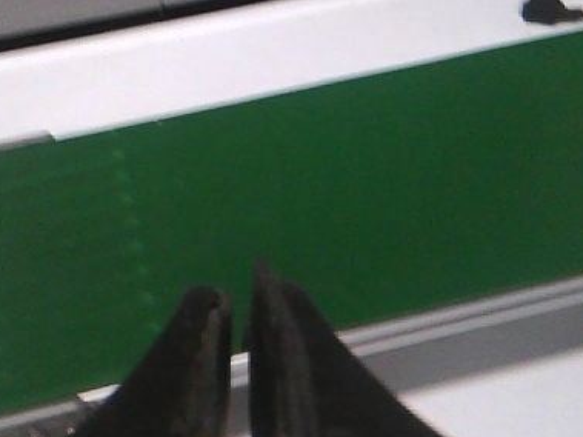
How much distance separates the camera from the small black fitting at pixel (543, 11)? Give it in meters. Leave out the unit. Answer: 0.56
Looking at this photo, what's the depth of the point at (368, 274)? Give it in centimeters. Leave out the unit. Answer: 35
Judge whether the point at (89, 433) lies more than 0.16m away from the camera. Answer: No.
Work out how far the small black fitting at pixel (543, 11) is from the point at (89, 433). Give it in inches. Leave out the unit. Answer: 22
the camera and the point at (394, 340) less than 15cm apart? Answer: No.
